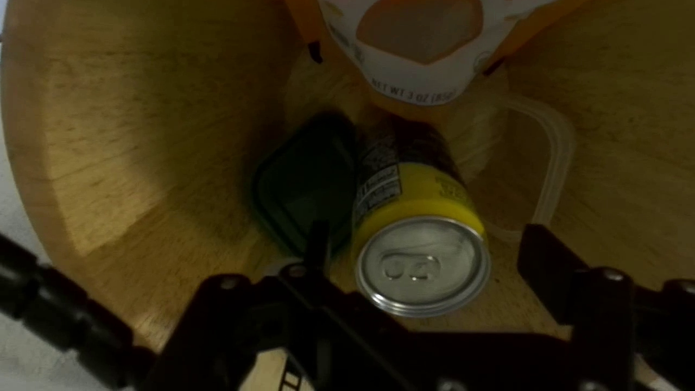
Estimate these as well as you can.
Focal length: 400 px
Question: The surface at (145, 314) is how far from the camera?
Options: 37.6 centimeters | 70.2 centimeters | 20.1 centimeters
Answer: 20.1 centimeters

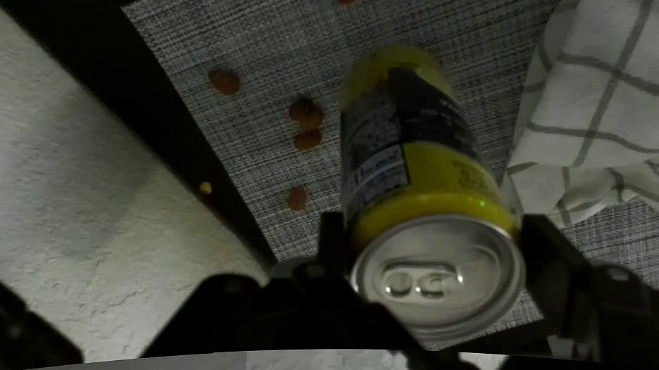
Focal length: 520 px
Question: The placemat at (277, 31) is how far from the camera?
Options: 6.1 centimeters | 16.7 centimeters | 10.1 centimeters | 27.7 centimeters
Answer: 27.7 centimeters

